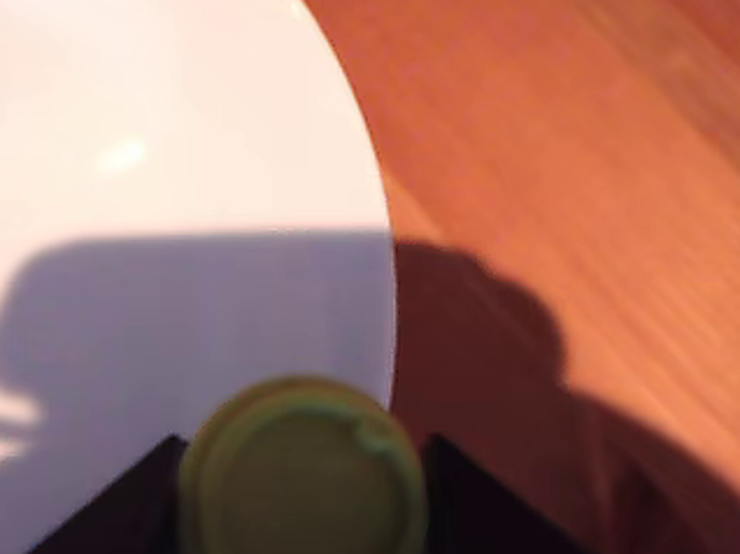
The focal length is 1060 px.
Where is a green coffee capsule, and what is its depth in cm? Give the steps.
Location: (303, 513)
Edge pixels: (178, 516), (427, 516)
Size in pixels = 427 - 178 = 249 px
Real size ~ 2.7 cm
Depth = focal length * real size / size in pixels = 1060 * 2.7 / 249 = 11.5 cm
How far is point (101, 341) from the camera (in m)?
0.17
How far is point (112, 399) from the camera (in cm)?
17.1
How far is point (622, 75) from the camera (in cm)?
19.1
